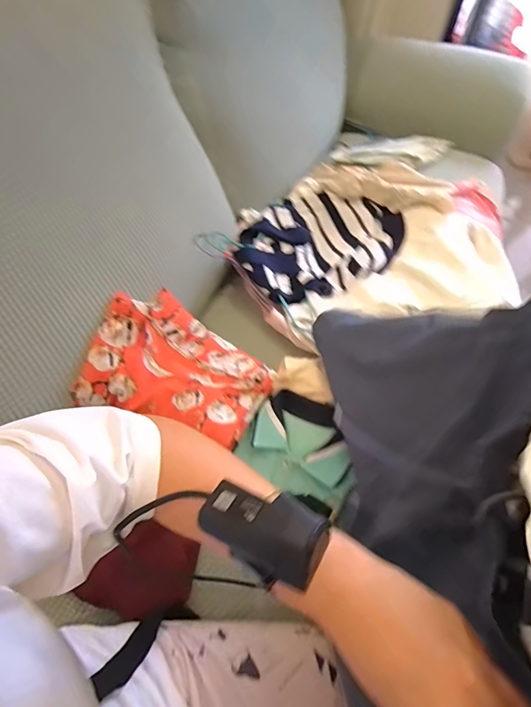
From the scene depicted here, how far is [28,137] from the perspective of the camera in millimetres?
374

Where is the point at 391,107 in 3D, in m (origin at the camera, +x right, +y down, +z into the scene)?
(0.432, -0.840, 1.375)

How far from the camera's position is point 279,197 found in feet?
3.436

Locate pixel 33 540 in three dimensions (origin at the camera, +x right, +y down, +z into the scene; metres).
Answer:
(-0.127, 0.102, 0.220)

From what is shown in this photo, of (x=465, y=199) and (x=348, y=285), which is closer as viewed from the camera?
(x=348, y=285)

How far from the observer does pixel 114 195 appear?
0.596 metres

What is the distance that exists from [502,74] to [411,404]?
1474 mm

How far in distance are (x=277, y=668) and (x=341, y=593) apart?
267 millimetres

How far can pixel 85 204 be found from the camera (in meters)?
0.570

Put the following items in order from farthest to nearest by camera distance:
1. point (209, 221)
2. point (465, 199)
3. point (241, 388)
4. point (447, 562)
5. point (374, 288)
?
point (465, 199)
point (209, 221)
point (374, 288)
point (241, 388)
point (447, 562)

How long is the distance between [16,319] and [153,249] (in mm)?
279

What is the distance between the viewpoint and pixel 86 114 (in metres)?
0.399

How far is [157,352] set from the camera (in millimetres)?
609

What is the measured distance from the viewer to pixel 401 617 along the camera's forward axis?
22.3 centimetres

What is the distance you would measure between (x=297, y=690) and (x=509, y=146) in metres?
2.355

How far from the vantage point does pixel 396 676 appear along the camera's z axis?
0.680 feet

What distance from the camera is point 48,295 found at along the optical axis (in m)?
0.521

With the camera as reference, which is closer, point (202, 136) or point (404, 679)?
point (404, 679)

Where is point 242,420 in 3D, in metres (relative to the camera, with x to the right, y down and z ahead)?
(-0.034, 0.098, 0.582)

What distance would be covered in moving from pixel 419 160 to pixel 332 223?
1.247 feet

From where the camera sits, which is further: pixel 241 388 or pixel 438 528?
pixel 241 388

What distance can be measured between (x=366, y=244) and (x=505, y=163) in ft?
5.600

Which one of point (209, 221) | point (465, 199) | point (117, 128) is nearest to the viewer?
point (117, 128)
